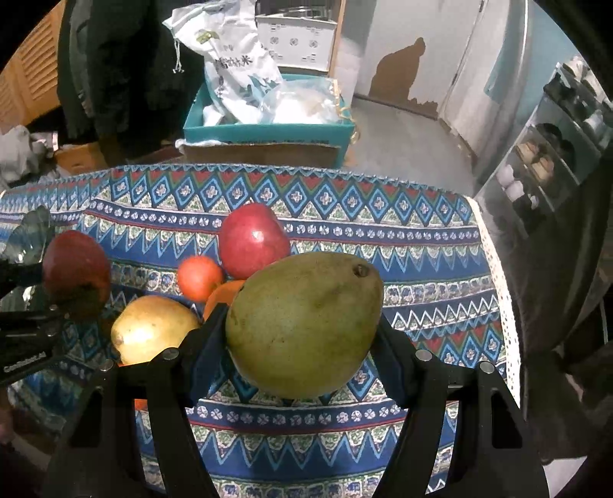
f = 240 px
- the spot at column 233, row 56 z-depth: 380 mm
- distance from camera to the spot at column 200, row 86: 458 mm
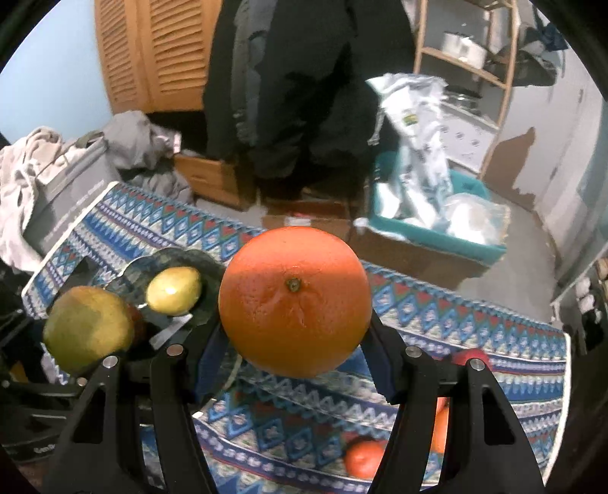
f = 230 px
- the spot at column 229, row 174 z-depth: 779 mm
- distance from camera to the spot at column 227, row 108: 500 mm
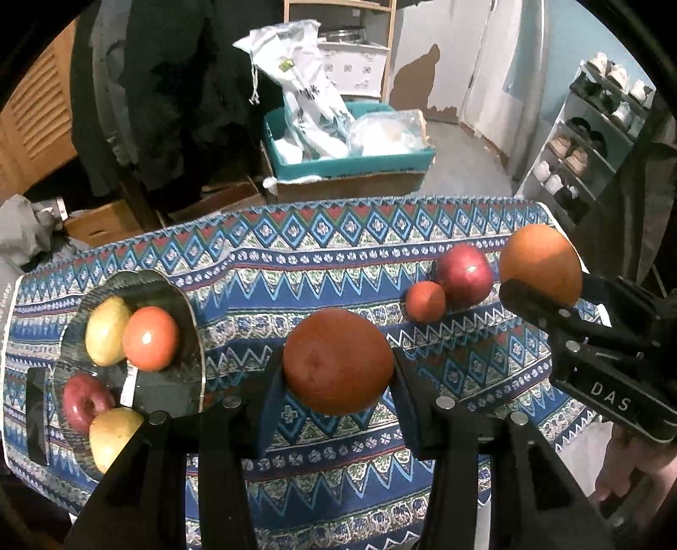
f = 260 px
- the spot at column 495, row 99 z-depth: 1121 mm
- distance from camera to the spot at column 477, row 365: 257 mm
